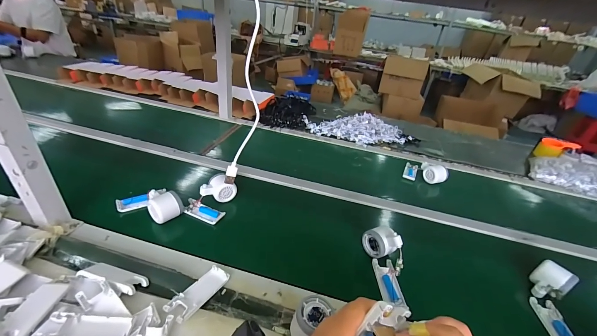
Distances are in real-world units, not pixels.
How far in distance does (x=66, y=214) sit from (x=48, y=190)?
0.204 feet

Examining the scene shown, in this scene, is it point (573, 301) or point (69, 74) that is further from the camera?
point (69, 74)

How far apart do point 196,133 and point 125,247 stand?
1.845 metres

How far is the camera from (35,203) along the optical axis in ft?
1.555

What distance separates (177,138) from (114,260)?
199.7 cm

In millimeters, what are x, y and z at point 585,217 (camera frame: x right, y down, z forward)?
(1033, 176, 931)

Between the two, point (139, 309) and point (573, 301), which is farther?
point (573, 301)

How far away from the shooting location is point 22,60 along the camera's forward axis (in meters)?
1.502

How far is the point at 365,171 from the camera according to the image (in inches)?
34.84

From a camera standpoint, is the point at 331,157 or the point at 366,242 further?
the point at 331,157

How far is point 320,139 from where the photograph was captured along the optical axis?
1027 millimetres

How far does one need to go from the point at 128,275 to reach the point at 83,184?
0.302m

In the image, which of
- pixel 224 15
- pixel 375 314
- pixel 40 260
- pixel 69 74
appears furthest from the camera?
pixel 69 74

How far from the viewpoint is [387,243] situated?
1.720ft

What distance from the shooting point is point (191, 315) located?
391mm

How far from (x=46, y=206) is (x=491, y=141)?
1.488m

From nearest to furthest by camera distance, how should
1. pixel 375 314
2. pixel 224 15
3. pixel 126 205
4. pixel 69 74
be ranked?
pixel 375 314 < pixel 126 205 < pixel 224 15 < pixel 69 74

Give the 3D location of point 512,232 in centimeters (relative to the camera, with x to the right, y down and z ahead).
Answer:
(54.9, 16.6, 66.4)

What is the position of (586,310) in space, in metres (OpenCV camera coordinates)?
(1.190, 0.587, 1.068)

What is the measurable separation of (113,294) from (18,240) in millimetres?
247

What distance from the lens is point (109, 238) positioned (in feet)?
1.677

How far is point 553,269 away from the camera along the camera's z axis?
498 millimetres

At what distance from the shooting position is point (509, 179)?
0.907 meters
